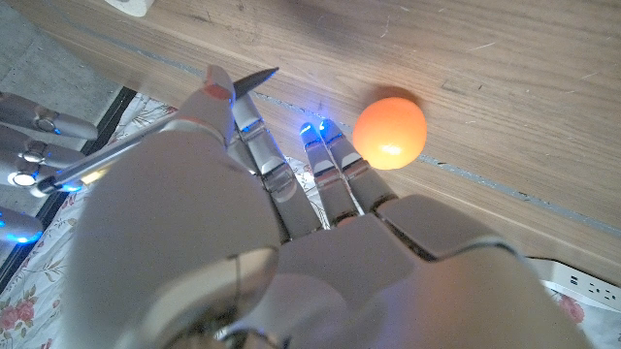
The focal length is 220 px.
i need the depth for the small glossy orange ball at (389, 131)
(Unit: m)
0.216 m.
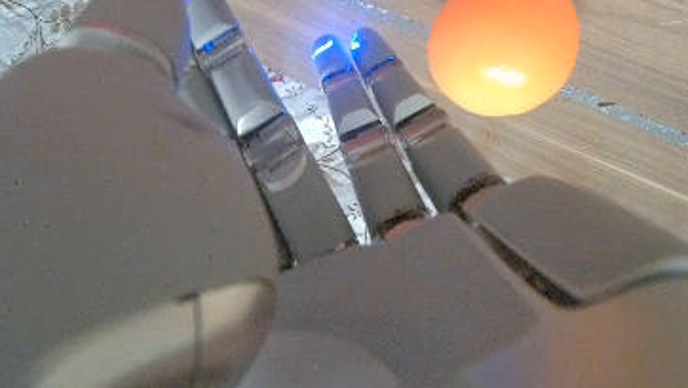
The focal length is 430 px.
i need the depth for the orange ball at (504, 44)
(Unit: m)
0.207 m.
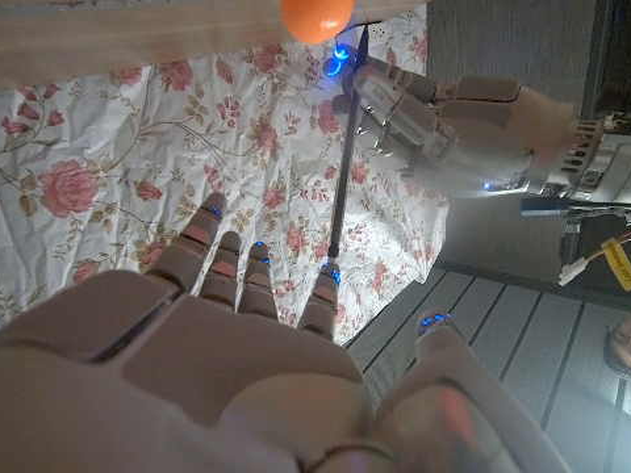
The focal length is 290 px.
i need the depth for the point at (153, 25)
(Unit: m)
0.345 m.
